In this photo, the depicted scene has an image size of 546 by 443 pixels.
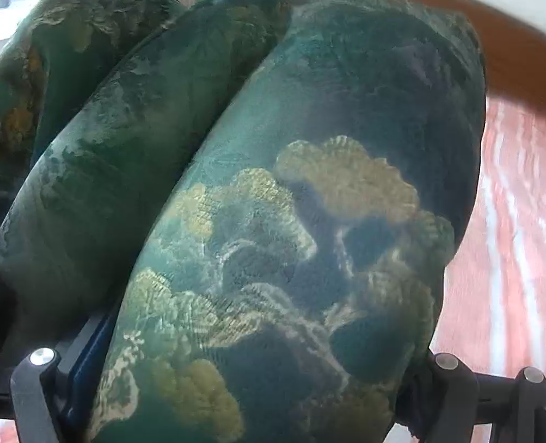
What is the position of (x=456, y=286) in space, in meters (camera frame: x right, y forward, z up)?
(0.267, 0.428, -0.095)

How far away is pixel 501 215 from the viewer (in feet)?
2.140

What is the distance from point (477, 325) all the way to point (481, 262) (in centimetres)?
16.4

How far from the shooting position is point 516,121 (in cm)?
113.5

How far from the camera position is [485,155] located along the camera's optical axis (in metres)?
0.965

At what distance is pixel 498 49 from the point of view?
1.167 meters

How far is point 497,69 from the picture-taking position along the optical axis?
1.200m

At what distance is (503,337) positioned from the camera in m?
0.358

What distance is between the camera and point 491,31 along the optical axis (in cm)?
115.6

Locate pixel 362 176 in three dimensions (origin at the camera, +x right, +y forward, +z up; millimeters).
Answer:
(20, 72, 10)

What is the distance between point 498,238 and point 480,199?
15.3 centimetres

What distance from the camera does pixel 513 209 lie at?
695 mm

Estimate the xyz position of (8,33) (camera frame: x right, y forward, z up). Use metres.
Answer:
(-1.395, 1.154, 1.005)

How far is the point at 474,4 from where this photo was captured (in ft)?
3.781
